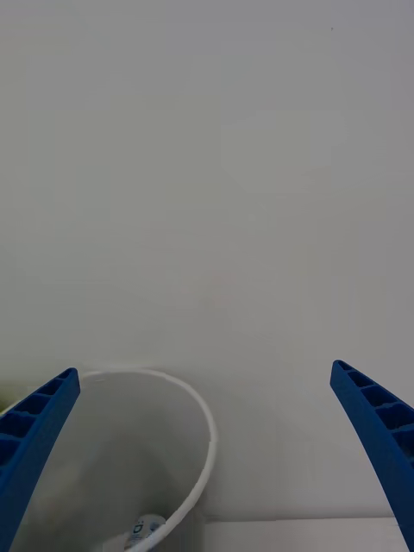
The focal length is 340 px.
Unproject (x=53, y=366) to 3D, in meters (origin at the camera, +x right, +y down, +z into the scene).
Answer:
(-0.168, 0.100, 0.379)

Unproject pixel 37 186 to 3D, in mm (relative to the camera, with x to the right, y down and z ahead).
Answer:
(-155, -86, 315)

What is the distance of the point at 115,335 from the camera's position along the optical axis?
36.4 cm

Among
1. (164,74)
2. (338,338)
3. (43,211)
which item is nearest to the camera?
(164,74)

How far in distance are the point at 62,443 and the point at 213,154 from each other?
337 mm

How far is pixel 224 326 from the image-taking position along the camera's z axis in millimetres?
358

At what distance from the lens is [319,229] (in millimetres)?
320

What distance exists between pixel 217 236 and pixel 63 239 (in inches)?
5.92

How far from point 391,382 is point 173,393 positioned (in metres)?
0.243

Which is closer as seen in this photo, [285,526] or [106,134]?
[106,134]

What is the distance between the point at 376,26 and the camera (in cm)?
26.5

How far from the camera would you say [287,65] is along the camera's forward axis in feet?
0.900

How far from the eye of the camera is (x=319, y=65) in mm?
274

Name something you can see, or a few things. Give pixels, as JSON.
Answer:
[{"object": "small drink can", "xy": [147, 529]}]

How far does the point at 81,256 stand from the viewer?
0.335m

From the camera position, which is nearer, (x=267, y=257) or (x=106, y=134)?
(x=106, y=134)

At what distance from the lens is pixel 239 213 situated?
31.7 cm

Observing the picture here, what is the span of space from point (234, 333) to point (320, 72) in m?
0.251
